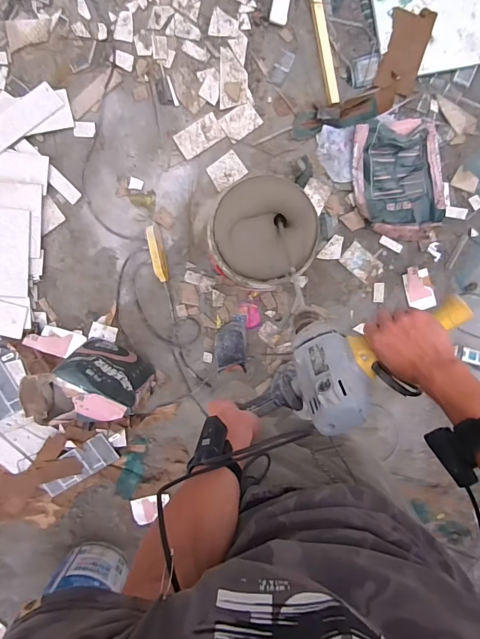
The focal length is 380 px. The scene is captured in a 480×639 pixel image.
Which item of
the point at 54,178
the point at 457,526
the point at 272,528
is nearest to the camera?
the point at 272,528

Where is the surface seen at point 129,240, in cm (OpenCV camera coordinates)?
(-40.6, -29.1, 141.1)

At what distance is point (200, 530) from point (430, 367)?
1.120 feet

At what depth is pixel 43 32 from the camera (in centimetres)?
132.8

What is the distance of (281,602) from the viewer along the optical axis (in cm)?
26.2

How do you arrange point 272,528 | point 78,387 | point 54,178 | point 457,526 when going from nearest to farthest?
point 272,528 < point 78,387 < point 54,178 < point 457,526

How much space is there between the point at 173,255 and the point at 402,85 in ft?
3.445

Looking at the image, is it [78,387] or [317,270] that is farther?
[317,270]

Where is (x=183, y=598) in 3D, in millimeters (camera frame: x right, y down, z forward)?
(-39, 196, 269)

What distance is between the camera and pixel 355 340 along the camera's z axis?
1.962 feet

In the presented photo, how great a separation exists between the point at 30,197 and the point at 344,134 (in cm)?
114.4

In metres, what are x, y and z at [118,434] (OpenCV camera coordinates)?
(-0.455, 0.429, 1.436)

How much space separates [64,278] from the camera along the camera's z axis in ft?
4.627

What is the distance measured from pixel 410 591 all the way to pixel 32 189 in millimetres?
1512

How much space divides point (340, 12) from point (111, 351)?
147.2cm

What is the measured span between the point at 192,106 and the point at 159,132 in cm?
14.7

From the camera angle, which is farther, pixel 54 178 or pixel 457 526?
pixel 457 526

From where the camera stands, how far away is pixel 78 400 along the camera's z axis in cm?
108.2

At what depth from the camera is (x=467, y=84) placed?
146.6 centimetres

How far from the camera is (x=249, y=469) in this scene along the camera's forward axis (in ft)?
1.785

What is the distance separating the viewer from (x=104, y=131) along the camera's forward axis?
4.503 feet

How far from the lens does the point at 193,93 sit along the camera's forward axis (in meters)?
1.381

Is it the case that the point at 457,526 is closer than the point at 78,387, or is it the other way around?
the point at 78,387
